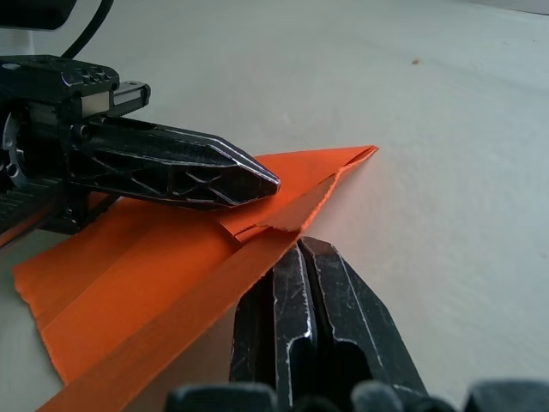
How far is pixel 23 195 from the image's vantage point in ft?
0.376

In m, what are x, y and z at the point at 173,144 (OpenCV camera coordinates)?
(-0.036, -0.021, 0.120)

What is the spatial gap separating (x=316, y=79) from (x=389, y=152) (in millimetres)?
71

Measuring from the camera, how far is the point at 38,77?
115mm

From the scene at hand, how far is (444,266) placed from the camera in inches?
4.27

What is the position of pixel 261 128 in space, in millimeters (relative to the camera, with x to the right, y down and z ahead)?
(-7, -39, 173)

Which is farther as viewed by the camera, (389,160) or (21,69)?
(389,160)

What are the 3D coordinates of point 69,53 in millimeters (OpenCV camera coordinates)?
(-141, -103, 227)

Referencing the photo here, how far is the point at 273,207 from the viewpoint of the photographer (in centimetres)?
13.3

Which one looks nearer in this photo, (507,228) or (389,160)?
(507,228)

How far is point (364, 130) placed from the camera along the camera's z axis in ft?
0.513

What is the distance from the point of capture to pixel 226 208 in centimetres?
13.9

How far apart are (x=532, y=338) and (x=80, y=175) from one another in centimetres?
15.5

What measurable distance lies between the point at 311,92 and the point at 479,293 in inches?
5.04

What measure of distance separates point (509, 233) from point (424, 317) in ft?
0.144

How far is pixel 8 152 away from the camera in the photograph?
0.376ft

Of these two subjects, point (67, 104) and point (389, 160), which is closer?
point (67, 104)

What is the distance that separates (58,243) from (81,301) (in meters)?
0.040

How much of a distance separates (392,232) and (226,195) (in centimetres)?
6.1

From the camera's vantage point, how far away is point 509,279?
0.102 metres

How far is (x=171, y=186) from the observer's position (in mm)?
120
